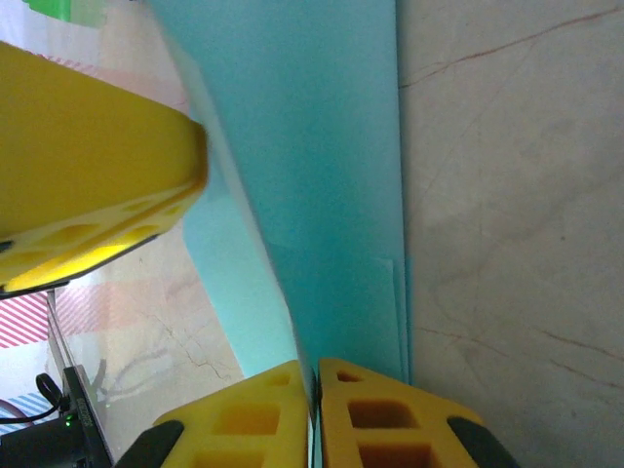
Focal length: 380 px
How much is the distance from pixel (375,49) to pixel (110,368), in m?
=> 0.306 m.
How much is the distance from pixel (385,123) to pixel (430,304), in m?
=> 0.039 m.
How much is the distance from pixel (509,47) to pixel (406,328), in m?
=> 0.057 m.
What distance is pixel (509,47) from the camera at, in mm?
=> 64 mm.
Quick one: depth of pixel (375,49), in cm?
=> 8.3 cm.
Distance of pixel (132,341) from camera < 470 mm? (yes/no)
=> Yes.
